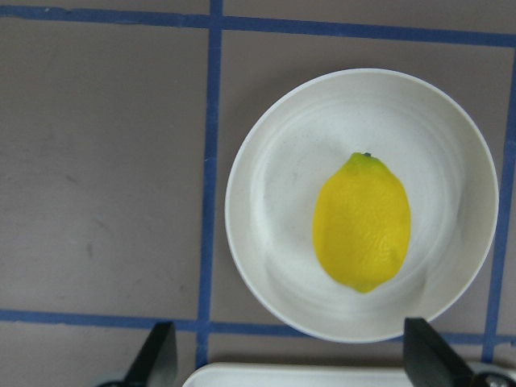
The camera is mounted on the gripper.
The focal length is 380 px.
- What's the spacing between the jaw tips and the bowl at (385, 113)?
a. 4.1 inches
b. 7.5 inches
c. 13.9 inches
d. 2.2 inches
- b
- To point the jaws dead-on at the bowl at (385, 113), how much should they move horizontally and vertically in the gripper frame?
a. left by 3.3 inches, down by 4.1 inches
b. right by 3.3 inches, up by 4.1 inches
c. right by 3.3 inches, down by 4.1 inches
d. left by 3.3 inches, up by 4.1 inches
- b
